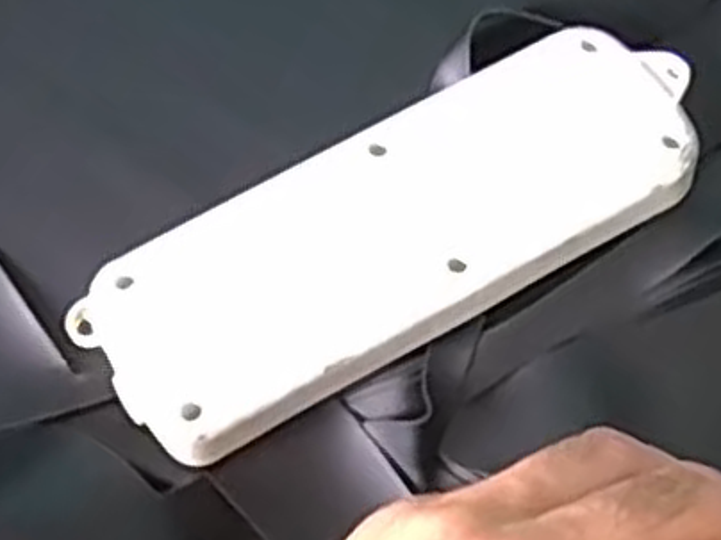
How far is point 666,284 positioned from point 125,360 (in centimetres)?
13.7

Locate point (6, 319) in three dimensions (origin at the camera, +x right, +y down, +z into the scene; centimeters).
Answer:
(-9.2, 1.3, 30.4)

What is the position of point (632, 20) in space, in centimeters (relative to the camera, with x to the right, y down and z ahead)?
(7.9, -7.2, 33.1)

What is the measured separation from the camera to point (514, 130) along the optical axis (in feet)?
0.98

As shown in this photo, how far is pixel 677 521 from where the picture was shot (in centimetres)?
20.0

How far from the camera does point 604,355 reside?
0.29m

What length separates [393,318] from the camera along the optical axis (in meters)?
0.28

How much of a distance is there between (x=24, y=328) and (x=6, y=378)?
0.049ft

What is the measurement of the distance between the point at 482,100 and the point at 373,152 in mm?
33

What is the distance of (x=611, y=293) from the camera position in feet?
0.96

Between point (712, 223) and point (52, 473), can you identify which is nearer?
point (52, 473)

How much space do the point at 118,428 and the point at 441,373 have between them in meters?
0.08

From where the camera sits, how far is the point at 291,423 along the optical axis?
0.940ft

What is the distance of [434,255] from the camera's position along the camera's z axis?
0.28m

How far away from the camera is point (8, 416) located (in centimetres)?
29.0

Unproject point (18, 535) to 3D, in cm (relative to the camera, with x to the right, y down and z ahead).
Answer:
(-7.6, 5.9, 26.1)

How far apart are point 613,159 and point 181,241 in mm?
111

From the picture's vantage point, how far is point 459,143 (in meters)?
0.30
